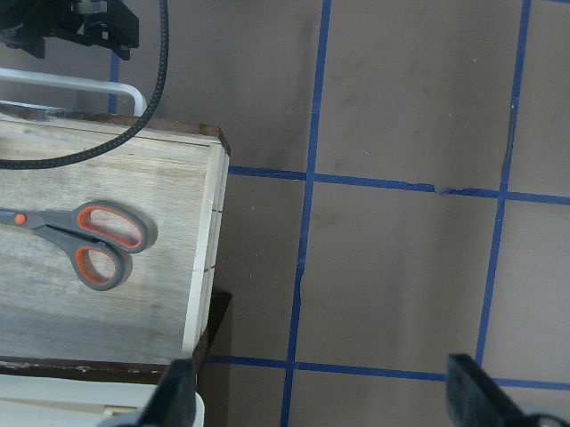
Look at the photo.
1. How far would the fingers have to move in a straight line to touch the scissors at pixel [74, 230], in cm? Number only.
31.0
